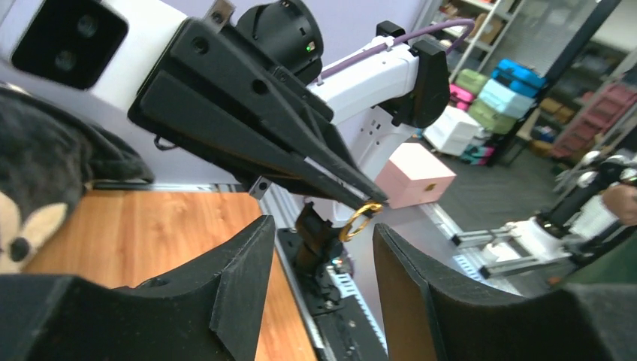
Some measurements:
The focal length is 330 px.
Less than 80cm between the lens and pixel (371, 97)? (Y/N)
Y

Quick check: how far is pixel (414, 231) from pixel (568, 79)? (Unit: centimeters)
518.0cm

Determine whether pixel (311, 207) or pixel (286, 137) is closer to the camera.
Pixel (286, 137)

For this photo, is pixel (568, 79) or pixel (144, 162) closer to the camera?
Pixel (144, 162)

Which lies at a shorter distance from the camera: pixel (414, 231) or pixel (564, 171)?
Pixel (414, 231)

